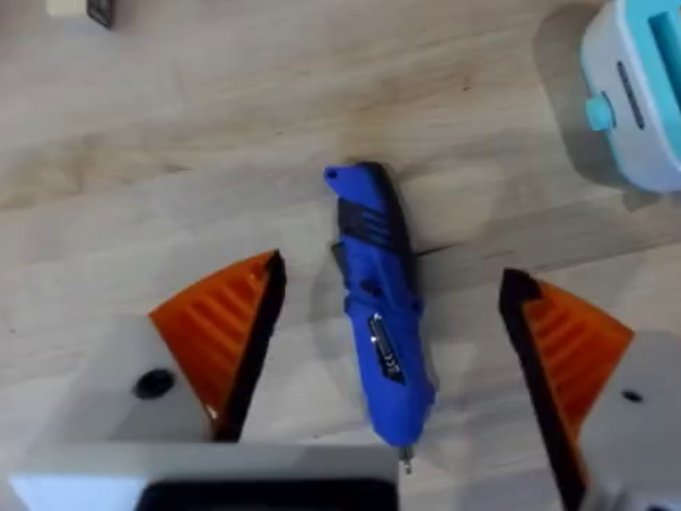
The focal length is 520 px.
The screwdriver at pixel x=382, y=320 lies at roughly 35.4 cm from the camera.
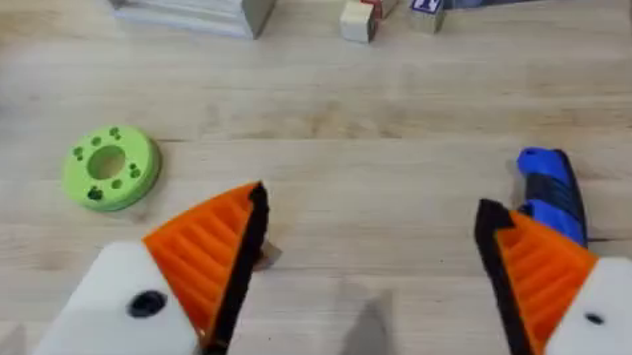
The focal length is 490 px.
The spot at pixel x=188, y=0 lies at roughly 57.1 cm from the camera.
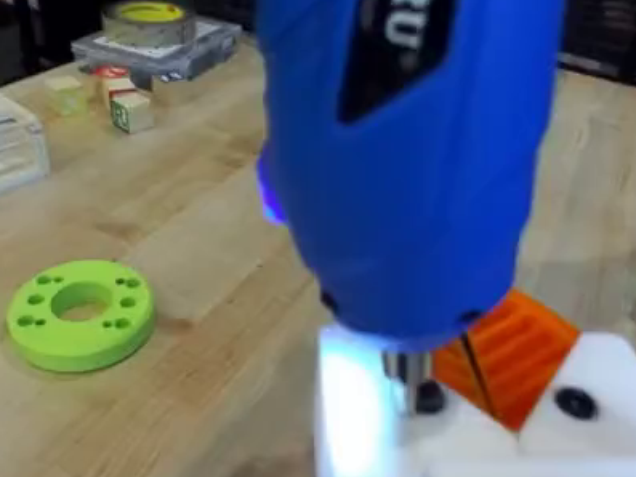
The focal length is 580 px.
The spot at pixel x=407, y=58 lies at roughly 9.8 cm from the camera.
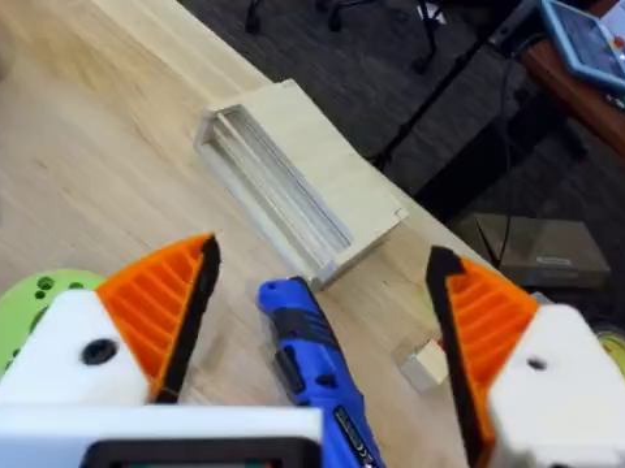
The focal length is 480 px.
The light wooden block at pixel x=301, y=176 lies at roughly 42.1 cm from the camera.
